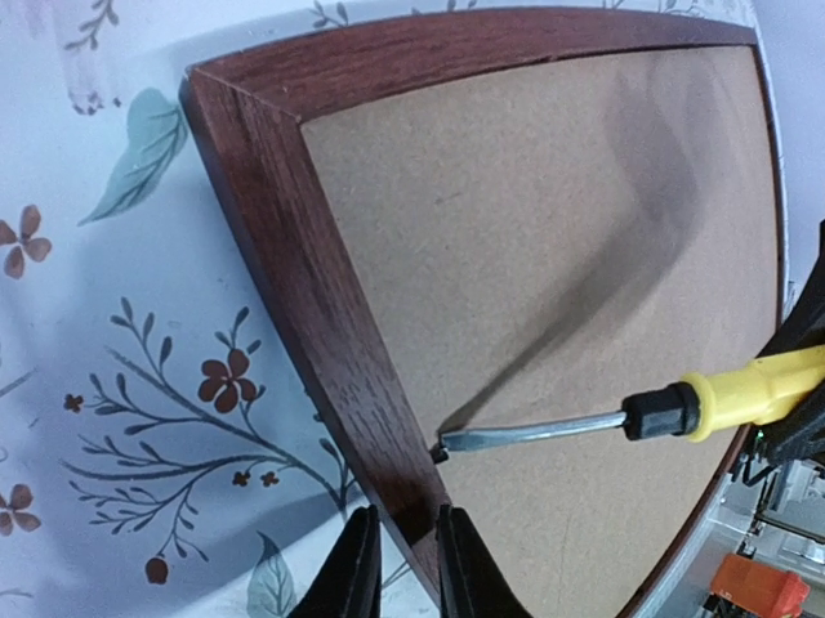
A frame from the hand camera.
Prompt: am I lined up on the yellow-handled screwdriver at <761, 393> to within 0.05m
Answer yes or no.
Response: no

Prompt: The yellow-handled screwdriver at <761, 393> — depth? Measure in m. Number only.
Response: 0.090

